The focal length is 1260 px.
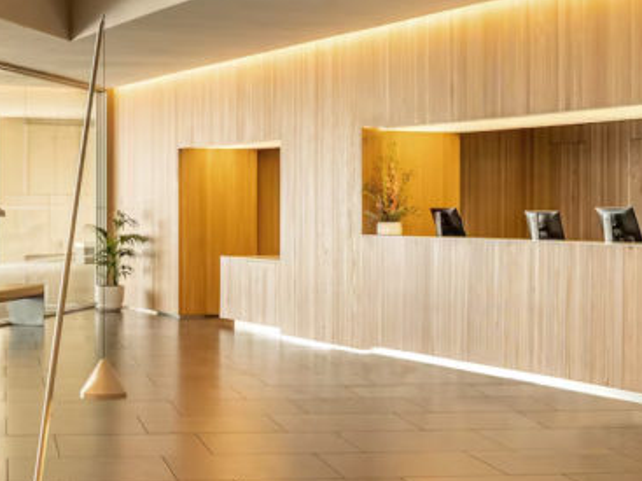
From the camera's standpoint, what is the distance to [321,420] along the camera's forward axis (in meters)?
8.09

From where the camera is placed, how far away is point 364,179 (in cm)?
1190

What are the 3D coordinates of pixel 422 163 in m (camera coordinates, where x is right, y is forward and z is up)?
(0.94, 12.15, 0.73)

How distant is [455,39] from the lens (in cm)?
1051

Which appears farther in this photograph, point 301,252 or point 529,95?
point 301,252

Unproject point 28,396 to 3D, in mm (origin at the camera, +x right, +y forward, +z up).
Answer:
(-2084, 8843, -1114)

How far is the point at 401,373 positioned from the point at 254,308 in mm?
3663

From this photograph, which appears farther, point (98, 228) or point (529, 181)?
point (98, 228)

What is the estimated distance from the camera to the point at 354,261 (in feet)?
39.6

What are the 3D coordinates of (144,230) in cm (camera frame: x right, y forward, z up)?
(-221, 1564, 13)

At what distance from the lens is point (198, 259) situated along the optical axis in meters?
15.2

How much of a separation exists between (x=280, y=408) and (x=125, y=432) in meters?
1.43

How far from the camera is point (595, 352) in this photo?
939 centimetres

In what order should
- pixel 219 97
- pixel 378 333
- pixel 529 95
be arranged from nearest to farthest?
pixel 529 95, pixel 378 333, pixel 219 97

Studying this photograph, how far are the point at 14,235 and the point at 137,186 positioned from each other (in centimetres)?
208

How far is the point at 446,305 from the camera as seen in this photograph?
10.9 meters

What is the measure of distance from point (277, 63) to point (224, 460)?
7.13 m

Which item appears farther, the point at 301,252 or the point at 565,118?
the point at 301,252

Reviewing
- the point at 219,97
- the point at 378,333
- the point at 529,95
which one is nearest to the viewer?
the point at 529,95

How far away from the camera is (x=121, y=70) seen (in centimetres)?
1414

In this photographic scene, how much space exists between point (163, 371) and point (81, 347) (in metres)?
1.92

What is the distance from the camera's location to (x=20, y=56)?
12.9m

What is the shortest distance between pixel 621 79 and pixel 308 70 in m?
4.29
